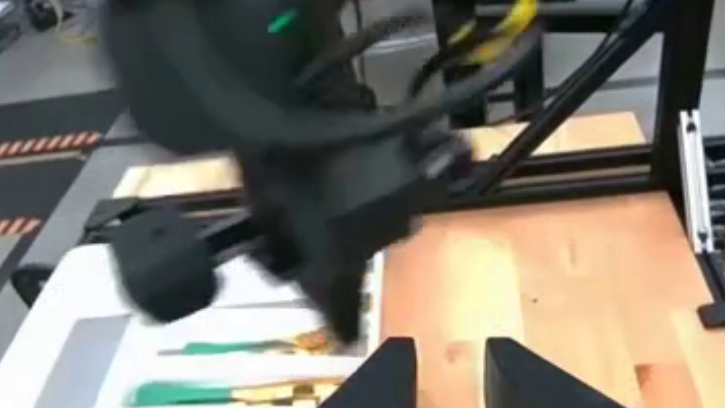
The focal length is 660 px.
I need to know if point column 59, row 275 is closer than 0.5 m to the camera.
no
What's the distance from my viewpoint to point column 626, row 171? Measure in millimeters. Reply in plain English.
The distance between the lens and point column 626, row 171 is 789 mm.
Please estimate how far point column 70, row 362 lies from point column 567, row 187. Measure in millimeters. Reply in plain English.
Point column 70, row 362 and point column 567, row 187 are 594 mm apart.
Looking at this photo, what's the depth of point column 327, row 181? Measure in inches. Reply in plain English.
The estimated depth of point column 327, row 181 from the camera is 10.5 in.
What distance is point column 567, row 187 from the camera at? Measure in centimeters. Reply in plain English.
Along the camera's viewing axis, point column 567, row 187 is 77.2 cm out.
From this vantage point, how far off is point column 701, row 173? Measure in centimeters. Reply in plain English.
From where the picture was taken, point column 701, row 173 is about 68.4 cm away.
